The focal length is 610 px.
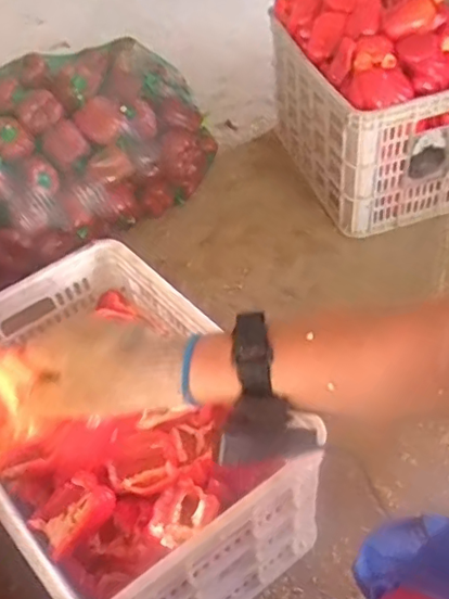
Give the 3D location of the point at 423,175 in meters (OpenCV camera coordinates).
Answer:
(0.427, -0.260, 1.349)

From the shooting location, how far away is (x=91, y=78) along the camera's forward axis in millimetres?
1392

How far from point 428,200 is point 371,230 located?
0.144 meters

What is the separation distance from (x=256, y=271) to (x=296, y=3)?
1.833ft

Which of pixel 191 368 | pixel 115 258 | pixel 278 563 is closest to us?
pixel 191 368

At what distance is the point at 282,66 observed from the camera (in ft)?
5.016

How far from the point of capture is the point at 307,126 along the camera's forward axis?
4.723 feet

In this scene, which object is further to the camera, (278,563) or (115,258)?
(115,258)

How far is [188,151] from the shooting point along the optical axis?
4.719 feet

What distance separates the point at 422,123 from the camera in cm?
122.0

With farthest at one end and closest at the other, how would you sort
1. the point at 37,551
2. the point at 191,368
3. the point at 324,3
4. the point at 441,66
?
1. the point at 324,3
2. the point at 441,66
3. the point at 37,551
4. the point at 191,368

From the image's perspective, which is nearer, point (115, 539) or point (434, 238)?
point (115, 539)

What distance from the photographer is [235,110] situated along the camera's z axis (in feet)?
5.827

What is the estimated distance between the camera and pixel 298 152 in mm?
1522

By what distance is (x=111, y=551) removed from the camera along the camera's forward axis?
701mm

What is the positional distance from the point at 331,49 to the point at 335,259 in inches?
16.40

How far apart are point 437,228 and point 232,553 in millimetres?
837

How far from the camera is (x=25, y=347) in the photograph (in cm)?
103.8

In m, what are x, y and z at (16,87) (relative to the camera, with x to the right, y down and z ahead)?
(-0.408, -0.410, 1.292)

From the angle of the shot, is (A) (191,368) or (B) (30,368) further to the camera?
(B) (30,368)

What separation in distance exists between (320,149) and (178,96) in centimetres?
35.5

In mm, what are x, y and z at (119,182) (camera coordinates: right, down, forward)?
(-218, -238, 1337)

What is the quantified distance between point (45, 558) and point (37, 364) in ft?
1.534
